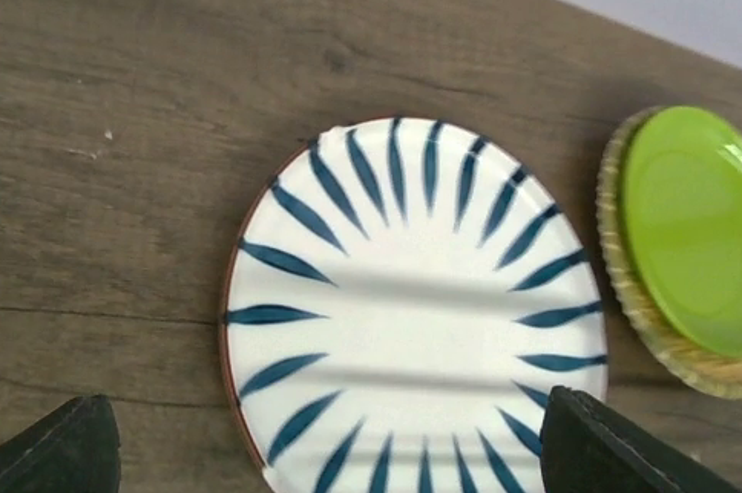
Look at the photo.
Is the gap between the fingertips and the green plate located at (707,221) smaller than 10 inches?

no

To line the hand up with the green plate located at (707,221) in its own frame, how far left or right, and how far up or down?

9.3 inches to the right, 3.6 inches down

